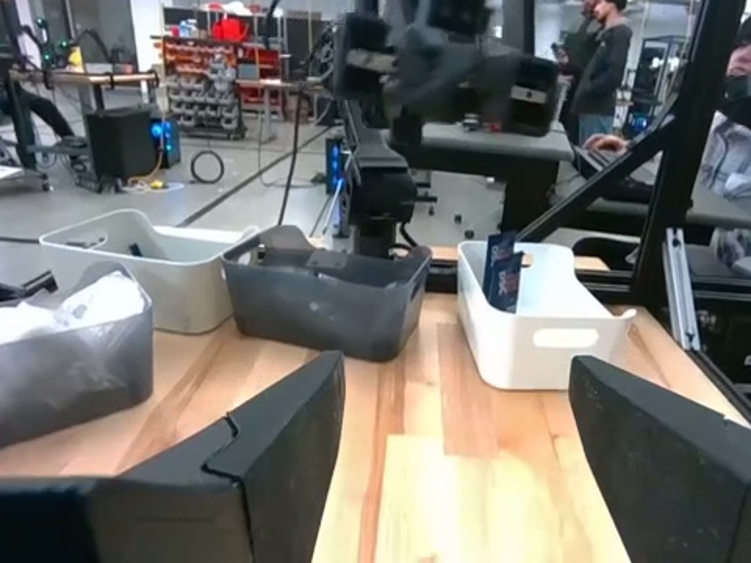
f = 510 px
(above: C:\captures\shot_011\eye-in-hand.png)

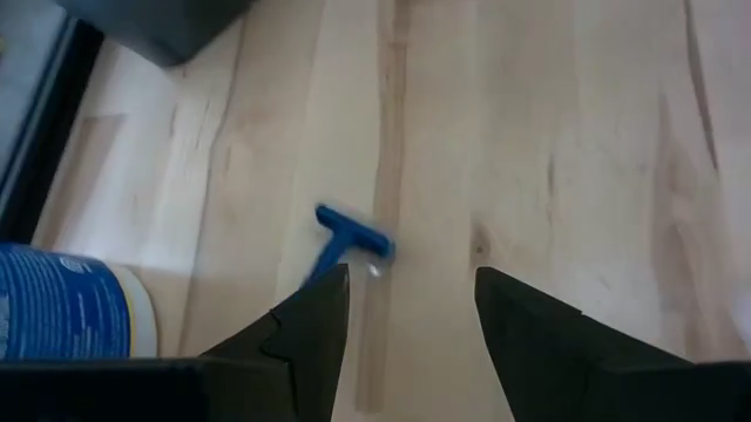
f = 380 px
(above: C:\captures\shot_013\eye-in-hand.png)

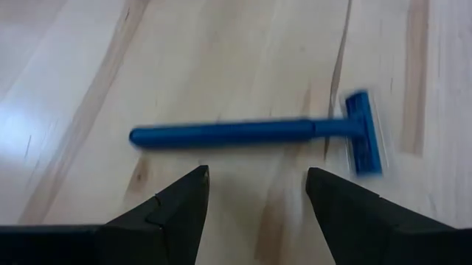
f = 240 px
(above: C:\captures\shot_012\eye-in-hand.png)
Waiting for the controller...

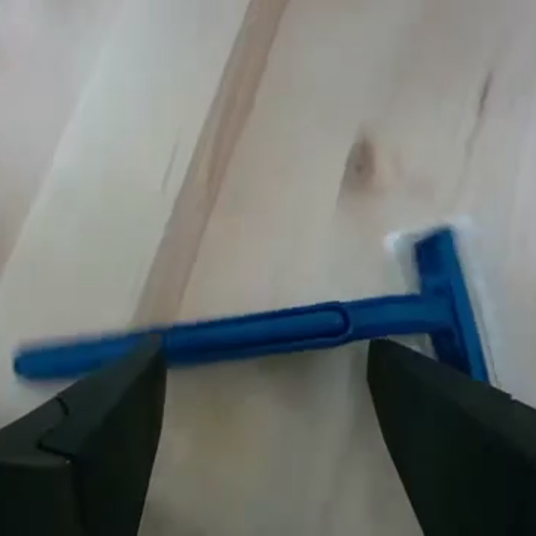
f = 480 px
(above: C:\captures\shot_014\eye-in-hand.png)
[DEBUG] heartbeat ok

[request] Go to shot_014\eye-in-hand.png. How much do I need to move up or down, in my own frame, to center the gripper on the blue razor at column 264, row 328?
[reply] Up by 0.2 inches
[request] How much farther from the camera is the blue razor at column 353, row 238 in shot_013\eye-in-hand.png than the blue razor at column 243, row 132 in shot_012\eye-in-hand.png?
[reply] 2.4 inches
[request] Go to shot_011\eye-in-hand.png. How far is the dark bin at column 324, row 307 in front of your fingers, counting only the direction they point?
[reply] 13.9 inches
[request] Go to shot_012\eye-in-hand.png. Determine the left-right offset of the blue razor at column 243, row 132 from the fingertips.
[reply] Left by 0.3 inches
